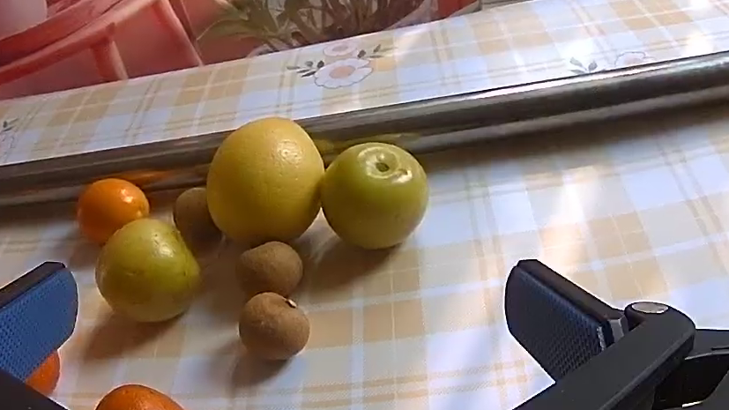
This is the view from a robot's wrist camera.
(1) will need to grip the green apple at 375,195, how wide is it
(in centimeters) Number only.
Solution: 4.7
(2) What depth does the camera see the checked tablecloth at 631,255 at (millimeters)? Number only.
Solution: 250
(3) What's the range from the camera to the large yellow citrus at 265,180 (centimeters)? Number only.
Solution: 28.5
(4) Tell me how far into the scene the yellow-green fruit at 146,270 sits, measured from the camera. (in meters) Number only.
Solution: 0.268
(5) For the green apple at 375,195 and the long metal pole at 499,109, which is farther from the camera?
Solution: long metal pole
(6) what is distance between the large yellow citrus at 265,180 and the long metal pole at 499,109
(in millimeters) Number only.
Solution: 124
